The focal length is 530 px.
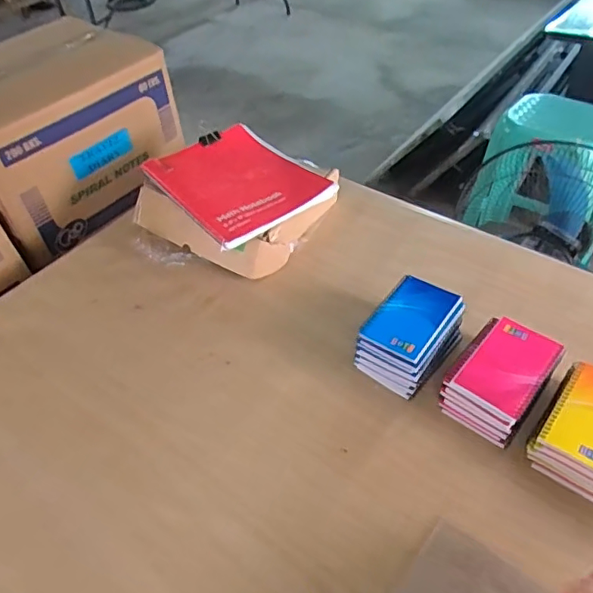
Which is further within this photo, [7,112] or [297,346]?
[7,112]

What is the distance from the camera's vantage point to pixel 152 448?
643mm

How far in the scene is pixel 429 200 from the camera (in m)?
2.546

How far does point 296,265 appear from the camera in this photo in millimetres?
852

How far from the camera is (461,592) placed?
0.526 meters

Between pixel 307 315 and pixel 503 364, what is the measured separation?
278 mm

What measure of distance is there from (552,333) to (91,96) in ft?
3.013

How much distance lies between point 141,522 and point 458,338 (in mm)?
468

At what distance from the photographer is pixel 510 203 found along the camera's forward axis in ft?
7.706

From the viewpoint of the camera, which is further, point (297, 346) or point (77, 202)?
point (77, 202)

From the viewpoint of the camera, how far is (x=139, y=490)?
614 millimetres

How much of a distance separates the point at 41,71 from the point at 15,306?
1.921 ft

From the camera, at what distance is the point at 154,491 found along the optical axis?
2.009 feet

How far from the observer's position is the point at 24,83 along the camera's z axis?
3.661 ft

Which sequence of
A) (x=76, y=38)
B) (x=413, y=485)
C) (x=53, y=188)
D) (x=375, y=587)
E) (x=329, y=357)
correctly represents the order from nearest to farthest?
(x=375, y=587) → (x=413, y=485) → (x=329, y=357) → (x=53, y=188) → (x=76, y=38)

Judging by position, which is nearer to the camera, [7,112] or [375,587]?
[375,587]

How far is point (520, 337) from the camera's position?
675mm

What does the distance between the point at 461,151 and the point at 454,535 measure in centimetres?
214.2

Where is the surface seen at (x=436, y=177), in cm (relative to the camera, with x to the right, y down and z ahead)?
(66.2, -56.2, 249.7)

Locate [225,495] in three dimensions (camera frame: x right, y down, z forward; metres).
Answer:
(-0.082, 0.228, 0.606)

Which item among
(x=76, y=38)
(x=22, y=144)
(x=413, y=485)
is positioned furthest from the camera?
(x=76, y=38)

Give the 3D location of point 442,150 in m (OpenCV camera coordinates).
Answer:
(0.677, -0.673, 2.448)

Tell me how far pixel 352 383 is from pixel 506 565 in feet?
0.890
